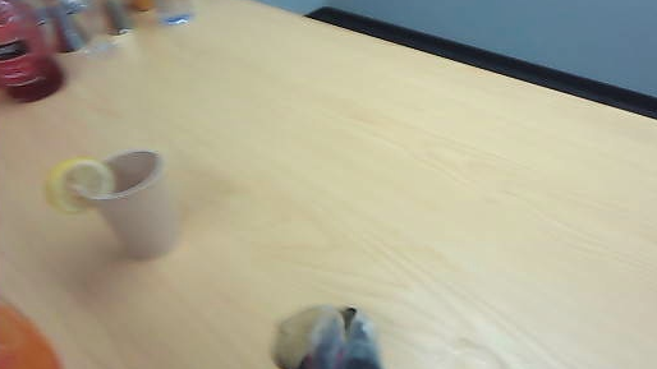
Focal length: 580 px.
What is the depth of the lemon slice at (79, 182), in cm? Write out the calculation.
Physical size: about 5.0 cm
Edges: (79, 158), (79, 211)
Size in pixels = 211 - 158 = 53 px
Distance from the camera = focal length * physical size / size in pixels = 580 * 5.0 / 53 = 54.7 cm
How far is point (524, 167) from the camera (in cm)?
64.7
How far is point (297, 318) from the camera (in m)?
0.446
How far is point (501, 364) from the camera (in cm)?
45.2
